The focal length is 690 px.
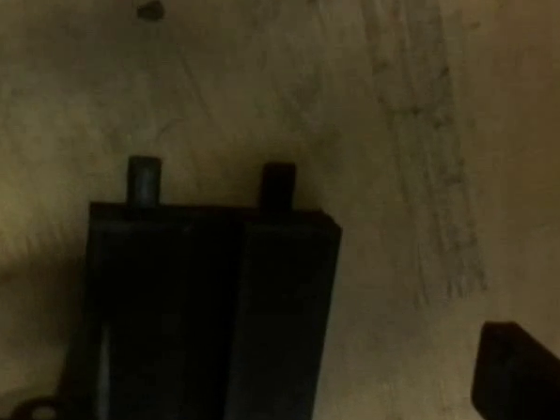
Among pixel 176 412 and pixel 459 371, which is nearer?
pixel 176 412

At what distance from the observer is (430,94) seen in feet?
0.619

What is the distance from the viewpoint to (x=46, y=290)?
0.589ft

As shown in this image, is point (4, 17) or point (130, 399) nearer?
point (4, 17)

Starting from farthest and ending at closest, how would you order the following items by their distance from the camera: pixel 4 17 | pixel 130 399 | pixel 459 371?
pixel 459 371 → pixel 130 399 → pixel 4 17

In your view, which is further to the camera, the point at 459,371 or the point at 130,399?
the point at 459,371

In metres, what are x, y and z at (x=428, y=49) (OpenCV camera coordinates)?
(0.036, -0.040, 0.185)

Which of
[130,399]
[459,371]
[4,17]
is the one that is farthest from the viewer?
[459,371]

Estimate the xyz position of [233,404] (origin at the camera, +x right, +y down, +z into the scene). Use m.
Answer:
(-0.013, 0.053, 0.185)

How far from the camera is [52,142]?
168mm

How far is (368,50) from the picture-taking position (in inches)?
7.15

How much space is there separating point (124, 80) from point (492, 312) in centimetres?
12.6

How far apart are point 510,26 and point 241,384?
4.50 inches

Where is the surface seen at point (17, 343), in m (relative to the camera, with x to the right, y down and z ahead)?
(-0.073, 0.037, 0.182)

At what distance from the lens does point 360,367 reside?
20.9 cm

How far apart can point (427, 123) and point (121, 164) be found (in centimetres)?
8.1

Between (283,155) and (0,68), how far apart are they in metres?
0.075

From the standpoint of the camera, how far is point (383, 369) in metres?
0.211

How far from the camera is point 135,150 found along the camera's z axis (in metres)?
0.174

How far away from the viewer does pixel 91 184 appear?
0.571 feet

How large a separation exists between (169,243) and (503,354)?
79 mm

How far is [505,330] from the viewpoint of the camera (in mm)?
160

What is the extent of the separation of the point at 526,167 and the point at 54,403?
5.68 inches
